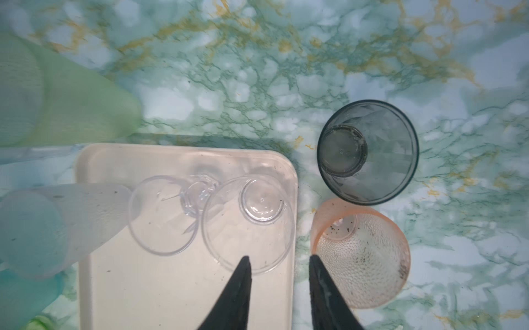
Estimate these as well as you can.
For a straight-on approach to the tray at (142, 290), what lateral and vertical repositioning does the gripper need first in metres? Format: JSON Use signs: + is right and down.
=> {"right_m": -0.175, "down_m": 0.161}
Along the approach direction, how far is the pale green tumbler past the fingertips in metres? Format: JSON
=> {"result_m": 0.082}
Along the approach axis only, how far from the fingertips to the tray in metres? Format: JSON
=> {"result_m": 0.082}
On which side, left or right, of the fingers is the pale green tumbler? Format: JSON
=> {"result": "left"}
wrist view, how much up or down to line the jaws with the pale green tumbler in metres? Format: JSON Count down as positive.
=> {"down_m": -0.058}
